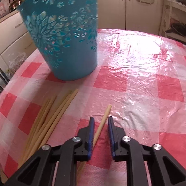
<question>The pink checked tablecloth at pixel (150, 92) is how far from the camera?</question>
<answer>approx. 14.4 cm</answer>
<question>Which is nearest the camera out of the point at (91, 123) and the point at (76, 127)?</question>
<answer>the point at (91, 123)</answer>
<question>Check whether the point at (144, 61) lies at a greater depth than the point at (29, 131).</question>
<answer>yep</answer>
